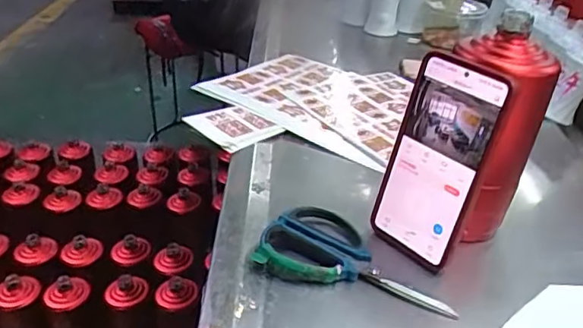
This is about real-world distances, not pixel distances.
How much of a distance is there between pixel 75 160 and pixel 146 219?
12.08 inches

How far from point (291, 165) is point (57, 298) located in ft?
2.000

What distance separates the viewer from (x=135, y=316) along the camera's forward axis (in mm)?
1023

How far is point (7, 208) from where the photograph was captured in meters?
1.294

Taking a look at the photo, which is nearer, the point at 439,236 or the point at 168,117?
the point at 439,236

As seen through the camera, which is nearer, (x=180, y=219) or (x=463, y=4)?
(x=463, y=4)

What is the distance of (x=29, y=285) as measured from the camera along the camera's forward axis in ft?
3.332

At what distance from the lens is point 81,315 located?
104.6cm

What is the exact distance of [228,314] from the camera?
407 millimetres

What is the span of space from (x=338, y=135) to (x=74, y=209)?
2.686 ft

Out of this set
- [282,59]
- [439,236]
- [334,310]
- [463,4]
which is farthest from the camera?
[463,4]

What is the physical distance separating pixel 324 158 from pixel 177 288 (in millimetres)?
510

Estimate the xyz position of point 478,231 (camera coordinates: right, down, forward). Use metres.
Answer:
(0.170, 0.062, 0.510)

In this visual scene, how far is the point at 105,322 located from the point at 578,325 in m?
0.870

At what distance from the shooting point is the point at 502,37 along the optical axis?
18.14 inches

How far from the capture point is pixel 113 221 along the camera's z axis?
1.249 meters

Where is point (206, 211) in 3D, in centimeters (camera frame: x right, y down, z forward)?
(-18.6, 10.3, 122.2)

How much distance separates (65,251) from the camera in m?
1.096

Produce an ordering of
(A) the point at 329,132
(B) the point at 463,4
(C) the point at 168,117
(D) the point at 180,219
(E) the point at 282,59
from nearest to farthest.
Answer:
(A) the point at 329,132 < (E) the point at 282,59 < (B) the point at 463,4 < (D) the point at 180,219 < (C) the point at 168,117

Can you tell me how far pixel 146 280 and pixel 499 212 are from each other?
0.744 meters

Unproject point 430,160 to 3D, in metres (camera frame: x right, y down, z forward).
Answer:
(0.116, -0.003, 0.467)

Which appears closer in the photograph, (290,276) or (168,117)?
(290,276)

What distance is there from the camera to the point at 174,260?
1.081 metres
